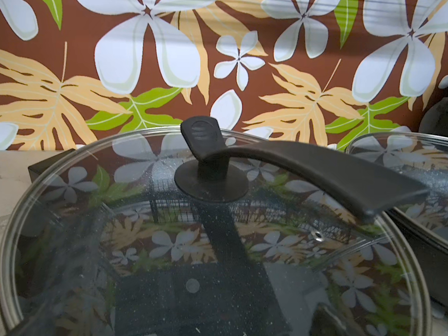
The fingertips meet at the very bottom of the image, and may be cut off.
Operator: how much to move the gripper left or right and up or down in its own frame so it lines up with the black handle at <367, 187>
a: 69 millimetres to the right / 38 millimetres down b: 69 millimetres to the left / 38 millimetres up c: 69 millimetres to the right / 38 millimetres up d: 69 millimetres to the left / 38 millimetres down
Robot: c
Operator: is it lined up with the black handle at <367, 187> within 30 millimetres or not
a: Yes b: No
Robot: b
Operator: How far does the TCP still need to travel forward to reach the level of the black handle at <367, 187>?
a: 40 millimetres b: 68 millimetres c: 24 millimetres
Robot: c
